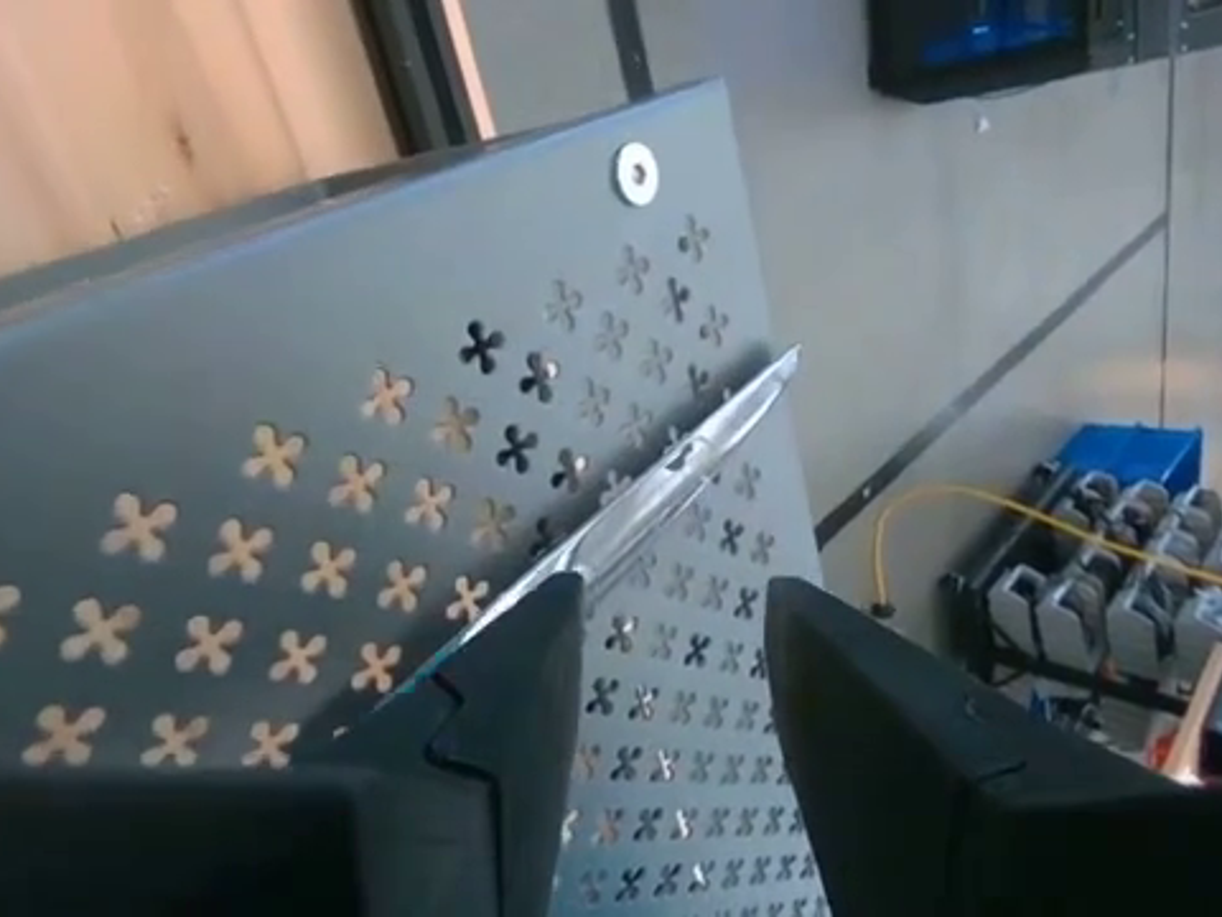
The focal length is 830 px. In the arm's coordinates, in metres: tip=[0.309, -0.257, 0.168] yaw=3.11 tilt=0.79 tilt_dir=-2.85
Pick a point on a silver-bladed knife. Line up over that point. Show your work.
Silver-bladed knife: pixel (681, 472)
Going straight down, the gripper lands at: (568, 567)
Error right in the image ~ 0.026 m
Error up in the image ~ 0.013 m
Image right, in the arm's axes = (cos(yaw), sin(yaw)) = (cos(3.11), sin(3.11)) = (-1.000, 0.032)
Image up, in the arm's axes = (-sin(yaw), cos(yaw)) = (-0.032, -1.000)
Move = error right * image right + error up * image up = 0.026 * (-1.000, 0.032) + 0.013 * (-0.032, -1.000) = (-0.026, -0.012) m
New position = tip + move = (0.309, -0.257) + (-0.026, -0.012) = (0.283, -0.269) m
Length of the move = sqrt((-0.026)**2 + (-0.012)**2) = 0.029 m
Already lined up (within 0.02 m)? 0.029 >= 0.02, so no
